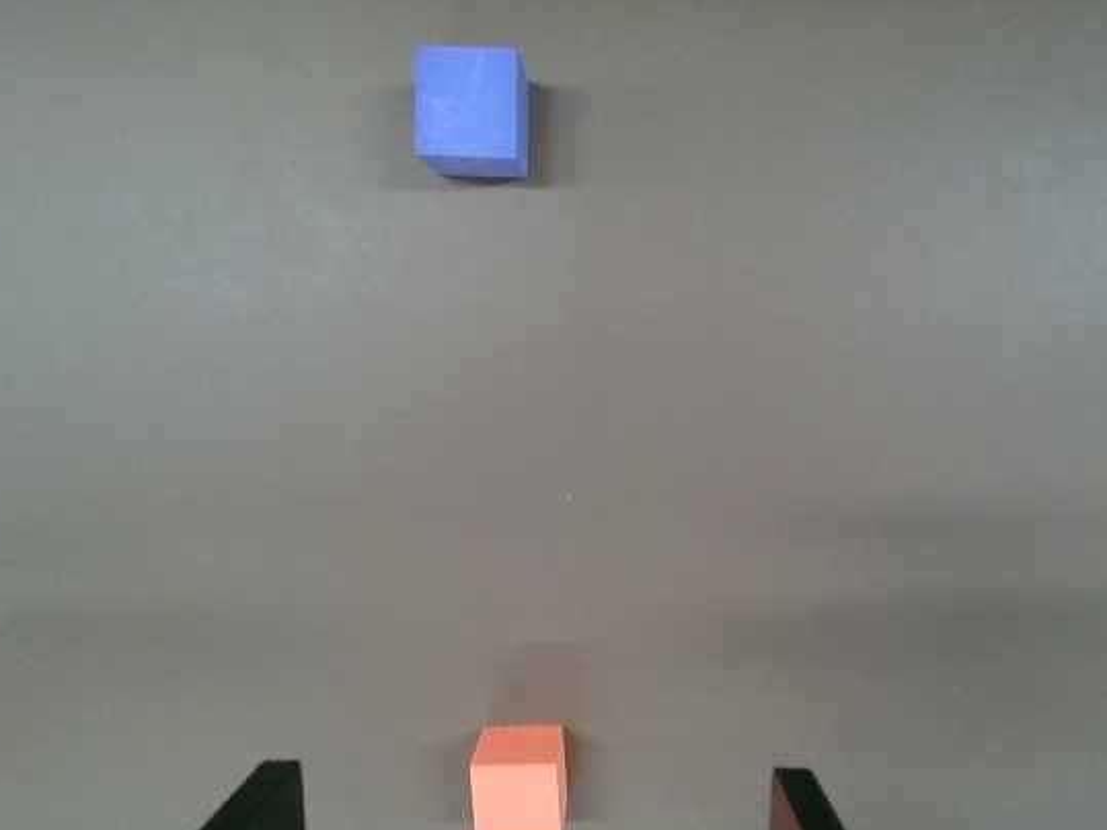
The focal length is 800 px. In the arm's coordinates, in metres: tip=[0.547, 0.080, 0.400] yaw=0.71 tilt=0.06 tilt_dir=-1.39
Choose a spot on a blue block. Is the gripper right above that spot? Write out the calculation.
Blue block: pixel (471, 89)
Where the gripper would land: (593, 479)
Gap right in the picture: about -0.066 m
Gap up in the picture: about 0.241 m
Picture right, in the arm's axes = (cos(yaw), sin(yaw)) = (cos(0.71), sin(0.71)) = (0.758, 0.652)
Picture up, in the arm's axes = (-sin(yaw), cos(yaw)) = (-0.652, 0.758)
Move = gap right * picture right + gap up * picture up = -0.066 * (0.758, 0.652) + 0.241 * (-0.652, 0.758) = (-0.207, 0.140) m
Goal = tip + move = (0.547, 0.080) + (-0.207, 0.140) = (0.340, 0.220) m
Distance to move = sqrt((-0.207)^2 + 0.140^2) = 0.250 m
Lined up (within 0.02 m)? 0.250 >= 0.02, so no
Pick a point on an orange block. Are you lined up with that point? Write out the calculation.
Orange block: pixel (516, 771)
Where the gripper would land: (593, 479)
Gap right in the picture: about -0.054 m
Gap up in the picture: about -0.196 m
Picture right, in the arm's axes = (cos(yaw), sin(yaw)) = (cos(0.71), sin(0.71)) = (0.758, 0.652)
Picture up, in the arm's axes = (-sin(yaw), cos(yaw)) = (-0.652, 0.758)
Move = gap right * picture right + gap up * picture up = -0.054 * (0.758, 0.652) + (-0.196) * (-0.652, 0.758) = (0.087, -0.184) m
Goal = tip + move = (0.547, 0.080) + (0.087, -0.184) = (0.634, -0.104) m
Distance to move = sqrt(0.087^2 + (-0.184)^2) = 0.204 m
Lined up (within 0.02 m)? 0.204 >= 0.02, so no
